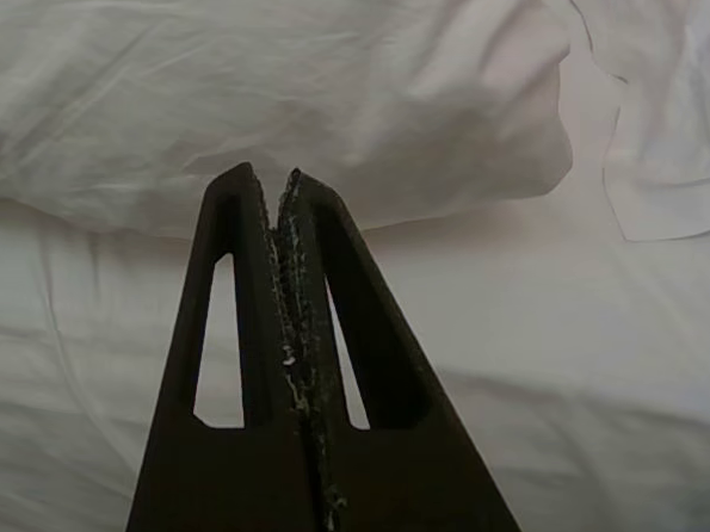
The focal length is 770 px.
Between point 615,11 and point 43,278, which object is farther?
point 615,11

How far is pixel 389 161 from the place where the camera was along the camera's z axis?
326 millimetres

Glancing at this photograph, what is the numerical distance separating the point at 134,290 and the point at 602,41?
397 millimetres

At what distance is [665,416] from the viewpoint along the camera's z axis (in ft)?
1.37

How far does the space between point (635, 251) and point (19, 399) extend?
1.138ft

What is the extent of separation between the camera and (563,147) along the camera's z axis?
35.7 centimetres

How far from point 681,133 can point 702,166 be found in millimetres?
27

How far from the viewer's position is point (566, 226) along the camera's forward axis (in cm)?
45.1

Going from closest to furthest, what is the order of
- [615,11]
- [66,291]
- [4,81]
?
[4,81]
[66,291]
[615,11]

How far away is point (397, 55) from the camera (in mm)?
301

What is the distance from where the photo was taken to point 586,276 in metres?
0.43

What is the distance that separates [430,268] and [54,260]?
0.20 meters

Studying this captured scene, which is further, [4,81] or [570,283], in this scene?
[570,283]

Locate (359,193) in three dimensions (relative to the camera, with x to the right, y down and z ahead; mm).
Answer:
(1, -32, 344)

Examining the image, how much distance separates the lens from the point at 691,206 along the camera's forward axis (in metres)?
0.46

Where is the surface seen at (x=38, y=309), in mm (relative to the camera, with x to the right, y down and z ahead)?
(-172, 24, 400)

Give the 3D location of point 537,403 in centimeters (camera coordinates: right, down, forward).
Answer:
(8.9, 6.9, 41.3)

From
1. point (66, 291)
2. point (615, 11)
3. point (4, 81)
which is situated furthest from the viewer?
point (615, 11)

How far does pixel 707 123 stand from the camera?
46.5 centimetres

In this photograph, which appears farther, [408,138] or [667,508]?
[667,508]

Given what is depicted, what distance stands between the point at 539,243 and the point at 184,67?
23.1 centimetres

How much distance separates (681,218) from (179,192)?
0.28 m

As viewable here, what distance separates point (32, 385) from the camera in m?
0.41
